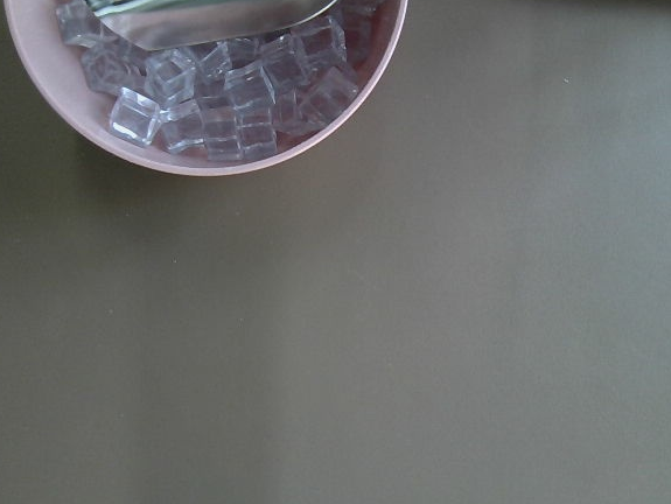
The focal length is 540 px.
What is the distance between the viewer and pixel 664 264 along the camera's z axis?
1.181 ft

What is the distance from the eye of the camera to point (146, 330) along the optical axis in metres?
0.362

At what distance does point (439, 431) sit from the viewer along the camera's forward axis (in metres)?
0.361

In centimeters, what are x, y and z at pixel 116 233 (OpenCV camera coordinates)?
(-14.7, -1.2, 36.2)

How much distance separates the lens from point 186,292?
362 millimetres

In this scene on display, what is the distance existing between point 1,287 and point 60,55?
6.48 inches

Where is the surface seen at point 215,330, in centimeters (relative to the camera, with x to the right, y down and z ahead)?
(-8.0, 5.3, 36.2)

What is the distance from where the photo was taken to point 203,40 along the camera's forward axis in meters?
0.288

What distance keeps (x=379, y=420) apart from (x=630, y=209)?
22.0 cm

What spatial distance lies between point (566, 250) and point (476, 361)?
0.314ft

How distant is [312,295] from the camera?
361mm

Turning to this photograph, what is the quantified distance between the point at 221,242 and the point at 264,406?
0.114 metres

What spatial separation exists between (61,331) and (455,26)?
33.4 centimetres

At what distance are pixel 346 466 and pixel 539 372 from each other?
0.144m

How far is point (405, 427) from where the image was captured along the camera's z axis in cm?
36.1

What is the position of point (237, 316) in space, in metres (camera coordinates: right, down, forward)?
(-0.066, 0.043, 0.362)

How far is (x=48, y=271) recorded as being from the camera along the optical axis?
1.187 feet

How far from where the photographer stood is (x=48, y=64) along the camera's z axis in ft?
0.928
